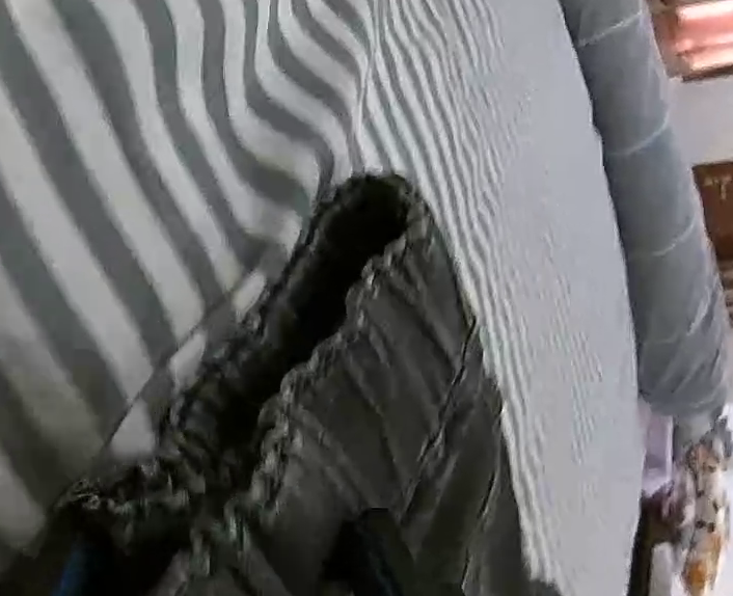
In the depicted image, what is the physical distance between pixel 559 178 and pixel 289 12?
38.4 centimetres

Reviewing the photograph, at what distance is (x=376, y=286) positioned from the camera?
5.01 inches

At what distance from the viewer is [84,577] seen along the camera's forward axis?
0.079m

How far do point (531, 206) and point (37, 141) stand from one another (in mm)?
328

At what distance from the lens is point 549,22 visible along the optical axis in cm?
67.5

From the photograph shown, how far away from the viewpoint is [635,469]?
112.1 centimetres

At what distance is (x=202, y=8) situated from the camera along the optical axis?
12.8 cm

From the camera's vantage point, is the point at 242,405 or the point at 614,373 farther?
the point at 614,373

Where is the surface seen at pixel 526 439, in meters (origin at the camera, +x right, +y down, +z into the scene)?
(0.085, 0.070, 0.320)

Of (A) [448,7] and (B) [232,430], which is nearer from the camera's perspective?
(B) [232,430]

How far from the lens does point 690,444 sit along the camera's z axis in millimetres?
2484

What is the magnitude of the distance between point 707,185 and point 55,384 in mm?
4013

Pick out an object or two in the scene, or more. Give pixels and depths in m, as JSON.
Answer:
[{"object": "waistband", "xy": [275, 483], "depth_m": 0.100}]

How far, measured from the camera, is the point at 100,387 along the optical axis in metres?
0.094

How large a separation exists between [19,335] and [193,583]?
0.147 ft

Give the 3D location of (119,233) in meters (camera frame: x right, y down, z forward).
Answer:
(-0.041, -0.011, 0.103)

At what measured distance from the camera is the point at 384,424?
0.405ft
